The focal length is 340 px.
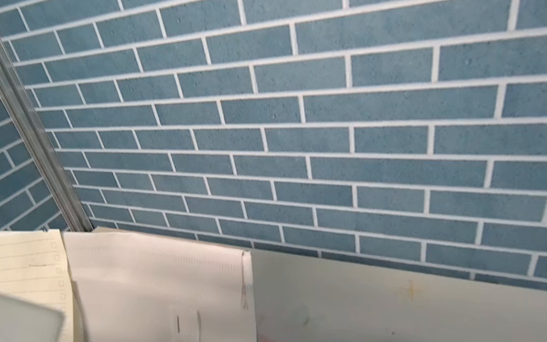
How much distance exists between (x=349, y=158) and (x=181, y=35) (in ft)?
0.937

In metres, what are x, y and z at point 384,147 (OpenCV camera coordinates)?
(0.145, -0.028, 0.466)

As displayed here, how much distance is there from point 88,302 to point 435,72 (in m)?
0.405

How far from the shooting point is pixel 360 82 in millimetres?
435

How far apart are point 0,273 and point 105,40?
15.01 inches

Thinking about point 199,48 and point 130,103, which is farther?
point 130,103

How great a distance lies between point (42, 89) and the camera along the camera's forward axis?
2.093 feet

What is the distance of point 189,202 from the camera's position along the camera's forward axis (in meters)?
0.645

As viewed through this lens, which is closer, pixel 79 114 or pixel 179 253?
pixel 179 253

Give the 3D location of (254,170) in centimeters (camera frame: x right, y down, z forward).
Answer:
(-3.2, 0.1, 55.5)

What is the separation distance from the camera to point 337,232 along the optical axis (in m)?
0.558

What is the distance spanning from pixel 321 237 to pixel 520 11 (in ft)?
1.204

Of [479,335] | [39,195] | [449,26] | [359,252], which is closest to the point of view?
[449,26]

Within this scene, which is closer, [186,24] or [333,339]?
[333,339]

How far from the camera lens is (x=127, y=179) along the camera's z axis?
0.676 metres

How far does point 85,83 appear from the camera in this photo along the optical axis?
1.943 ft

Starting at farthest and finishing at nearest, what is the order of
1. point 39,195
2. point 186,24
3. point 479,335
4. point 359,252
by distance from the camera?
point 39,195, point 359,252, point 186,24, point 479,335

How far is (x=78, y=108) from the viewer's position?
629mm

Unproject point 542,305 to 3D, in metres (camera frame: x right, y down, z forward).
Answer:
(0.335, 0.157, 0.444)

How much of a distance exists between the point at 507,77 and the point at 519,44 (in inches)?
1.21

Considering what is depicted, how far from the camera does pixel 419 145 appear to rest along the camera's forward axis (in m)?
0.450

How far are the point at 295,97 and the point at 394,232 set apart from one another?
0.237m

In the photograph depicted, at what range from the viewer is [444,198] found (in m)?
0.470
